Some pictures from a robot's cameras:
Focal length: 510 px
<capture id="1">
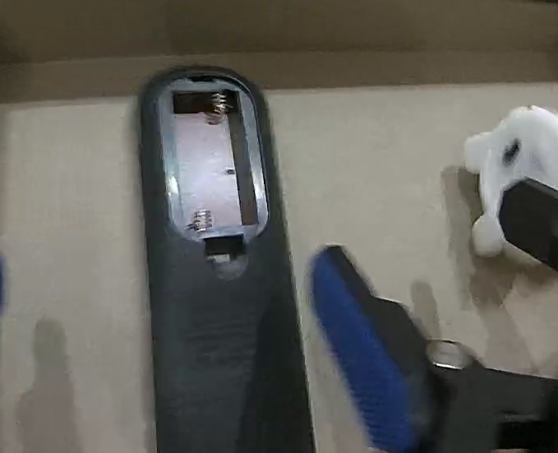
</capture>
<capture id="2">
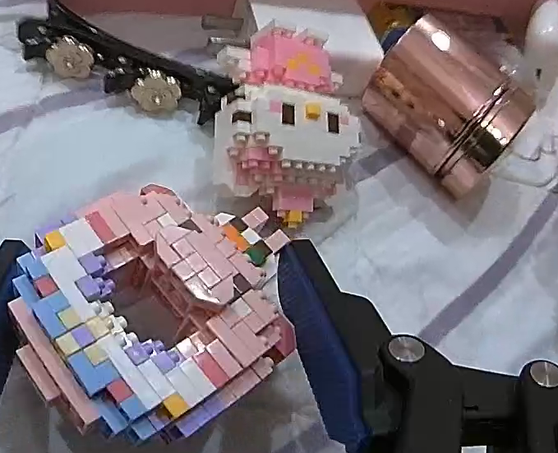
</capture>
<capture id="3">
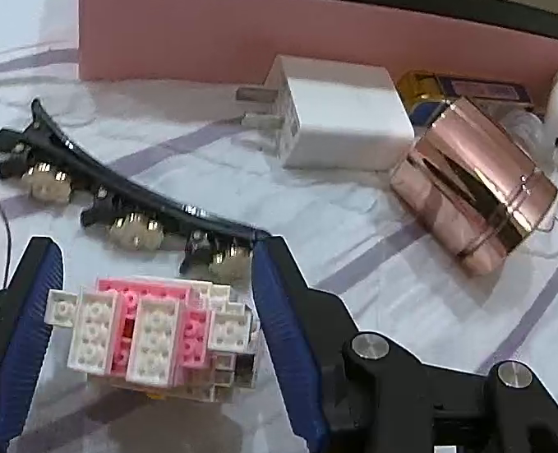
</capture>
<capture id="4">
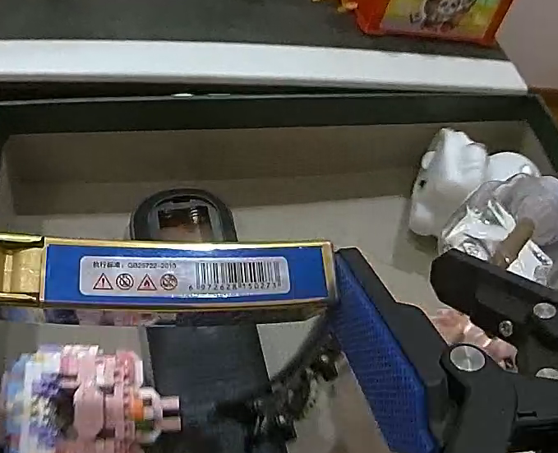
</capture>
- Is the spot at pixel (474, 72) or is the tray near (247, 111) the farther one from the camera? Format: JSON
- {"value": "spot at pixel (474, 72)"}
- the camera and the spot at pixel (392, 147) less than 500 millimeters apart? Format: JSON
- {"value": true}
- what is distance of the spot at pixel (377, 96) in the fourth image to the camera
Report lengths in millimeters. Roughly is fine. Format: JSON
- {"value_mm": 223}
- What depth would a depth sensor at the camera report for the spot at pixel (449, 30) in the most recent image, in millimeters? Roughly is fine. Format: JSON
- {"value_mm": 904}
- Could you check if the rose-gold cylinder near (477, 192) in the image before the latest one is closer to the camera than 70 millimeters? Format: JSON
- {"value": false}
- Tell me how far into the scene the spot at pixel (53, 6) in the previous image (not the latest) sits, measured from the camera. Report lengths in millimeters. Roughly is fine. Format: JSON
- {"value_mm": 181}
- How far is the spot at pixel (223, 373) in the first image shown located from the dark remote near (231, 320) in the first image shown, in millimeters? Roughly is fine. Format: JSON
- {"value_mm": 15}
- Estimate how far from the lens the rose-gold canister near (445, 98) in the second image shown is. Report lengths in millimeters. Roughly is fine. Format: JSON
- {"value_mm": 156}
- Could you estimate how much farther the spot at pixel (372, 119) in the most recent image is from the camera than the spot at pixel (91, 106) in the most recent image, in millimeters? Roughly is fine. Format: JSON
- {"value_mm": 46}
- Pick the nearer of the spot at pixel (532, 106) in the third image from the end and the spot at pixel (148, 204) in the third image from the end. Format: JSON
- {"value": "spot at pixel (148, 204) in the third image from the end"}
